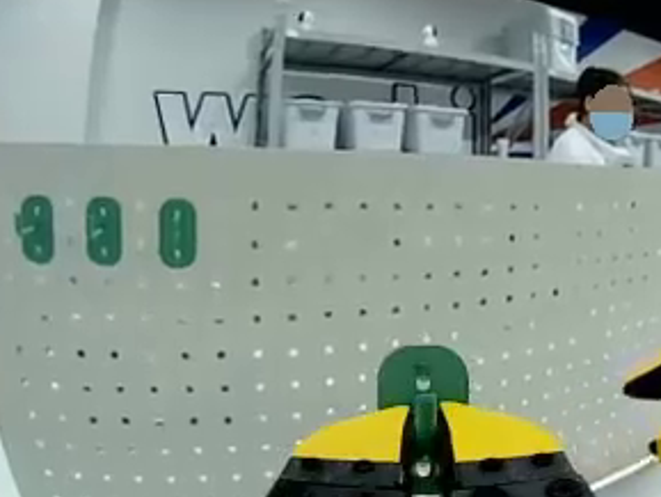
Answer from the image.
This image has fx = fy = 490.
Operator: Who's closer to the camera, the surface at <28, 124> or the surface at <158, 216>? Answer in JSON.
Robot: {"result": "surface at <158, 216>"}
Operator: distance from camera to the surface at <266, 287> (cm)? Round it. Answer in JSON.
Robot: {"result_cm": 33}
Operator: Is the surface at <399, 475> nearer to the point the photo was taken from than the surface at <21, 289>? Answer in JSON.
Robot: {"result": true}
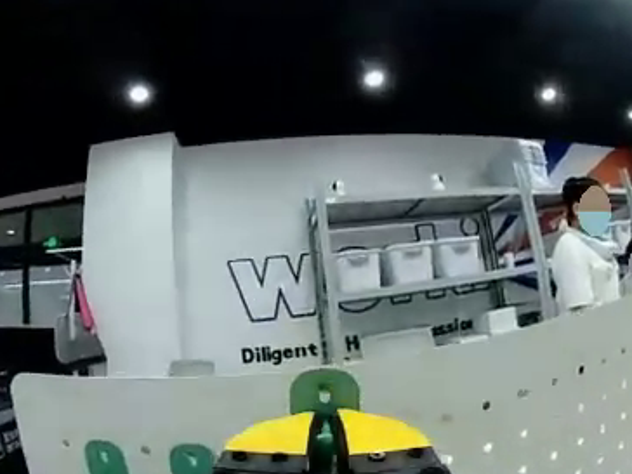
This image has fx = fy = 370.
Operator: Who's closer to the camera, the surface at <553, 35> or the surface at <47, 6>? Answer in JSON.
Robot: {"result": "surface at <47, 6>"}
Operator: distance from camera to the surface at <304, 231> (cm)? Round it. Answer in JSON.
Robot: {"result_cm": 270}
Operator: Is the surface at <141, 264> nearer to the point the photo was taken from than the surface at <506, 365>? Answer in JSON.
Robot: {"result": false}
